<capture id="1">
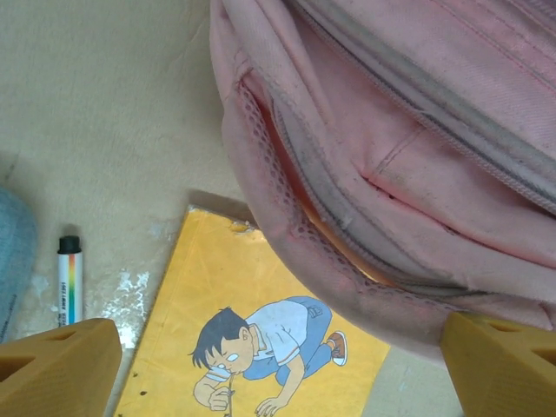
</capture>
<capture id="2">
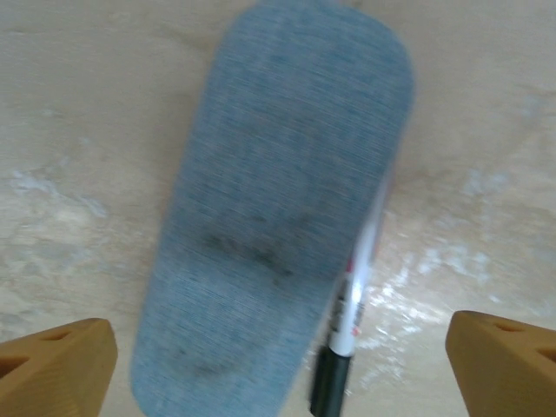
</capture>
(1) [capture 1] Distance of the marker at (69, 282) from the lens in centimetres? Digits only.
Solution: 16.9
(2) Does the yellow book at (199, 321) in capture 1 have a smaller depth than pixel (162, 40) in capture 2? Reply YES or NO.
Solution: NO
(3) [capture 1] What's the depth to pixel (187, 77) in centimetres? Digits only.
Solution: 17.9
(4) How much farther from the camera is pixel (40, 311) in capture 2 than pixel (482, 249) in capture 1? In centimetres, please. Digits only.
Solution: 6.2
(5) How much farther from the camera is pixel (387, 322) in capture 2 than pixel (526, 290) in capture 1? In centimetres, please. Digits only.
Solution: 6.2
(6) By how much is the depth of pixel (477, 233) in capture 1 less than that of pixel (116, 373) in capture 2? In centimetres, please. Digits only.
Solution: 6.9
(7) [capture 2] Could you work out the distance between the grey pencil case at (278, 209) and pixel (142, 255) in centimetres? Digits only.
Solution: 7.3
